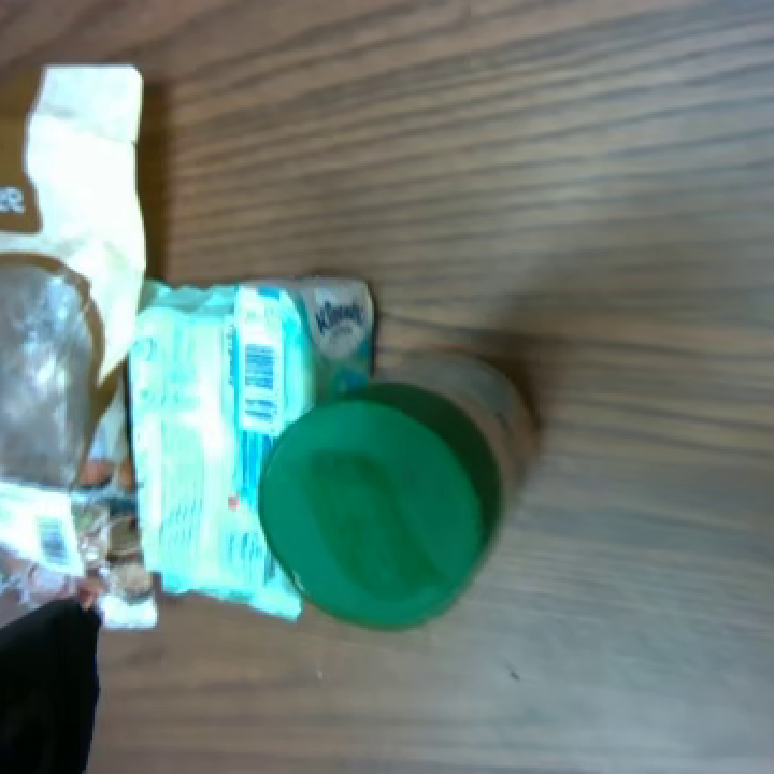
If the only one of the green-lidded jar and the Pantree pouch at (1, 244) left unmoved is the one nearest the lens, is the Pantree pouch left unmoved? no
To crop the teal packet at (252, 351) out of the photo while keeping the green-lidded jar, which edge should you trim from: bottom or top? top
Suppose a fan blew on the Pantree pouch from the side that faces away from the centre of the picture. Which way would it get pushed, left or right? right
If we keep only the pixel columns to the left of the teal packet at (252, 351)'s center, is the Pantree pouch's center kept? yes
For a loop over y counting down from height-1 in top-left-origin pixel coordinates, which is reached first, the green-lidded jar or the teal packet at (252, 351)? the green-lidded jar
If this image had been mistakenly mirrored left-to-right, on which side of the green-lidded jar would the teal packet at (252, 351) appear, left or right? right
